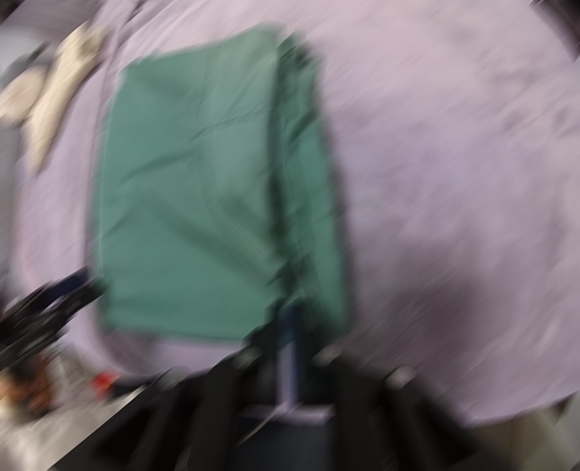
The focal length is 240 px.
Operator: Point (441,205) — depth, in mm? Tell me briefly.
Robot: Looking through the camera, point (441,205) is about 119 millimetres away.
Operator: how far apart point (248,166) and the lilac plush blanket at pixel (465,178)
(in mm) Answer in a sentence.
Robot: The straight-line distance between point (248,166) and the lilac plush blanket at pixel (465,178) is 127 millimetres.
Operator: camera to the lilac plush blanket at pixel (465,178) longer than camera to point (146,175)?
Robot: no
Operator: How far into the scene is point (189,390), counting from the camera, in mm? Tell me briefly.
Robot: The picture puts point (189,390) at a depth of 61 millimetres.
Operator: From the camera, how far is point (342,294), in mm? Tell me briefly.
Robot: Point (342,294) appears at a camera distance of 123 millimetres.
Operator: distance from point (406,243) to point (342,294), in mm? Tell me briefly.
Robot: The straight-line distance between point (406,243) and point (342,294) is 47 millimetres.
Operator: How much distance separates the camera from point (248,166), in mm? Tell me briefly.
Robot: The camera depth at point (248,166) is 121 millimetres.
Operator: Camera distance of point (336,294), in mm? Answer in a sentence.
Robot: Seen from the camera, point (336,294) lies at a depth of 124 millimetres.
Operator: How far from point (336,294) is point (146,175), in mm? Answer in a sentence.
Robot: The segment joining point (146,175) and point (336,294) has a length of 160 millimetres.
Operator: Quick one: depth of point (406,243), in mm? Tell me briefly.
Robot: Point (406,243) has a depth from the camera of 126 millimetres.
